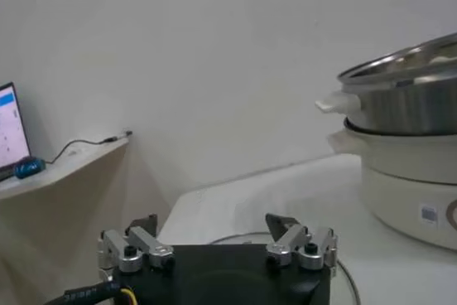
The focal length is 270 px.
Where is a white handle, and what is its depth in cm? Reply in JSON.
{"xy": [341, 103], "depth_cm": 35.5}
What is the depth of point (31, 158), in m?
0.554
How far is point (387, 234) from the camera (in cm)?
36.6
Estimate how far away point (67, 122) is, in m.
0.800
